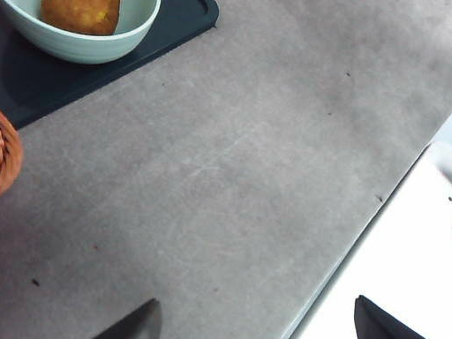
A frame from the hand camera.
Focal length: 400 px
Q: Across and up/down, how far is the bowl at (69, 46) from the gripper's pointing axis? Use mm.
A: left by 136 mm / up by 81 mm
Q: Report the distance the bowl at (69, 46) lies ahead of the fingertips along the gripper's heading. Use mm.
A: approximately 205 mm
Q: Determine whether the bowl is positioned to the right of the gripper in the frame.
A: no
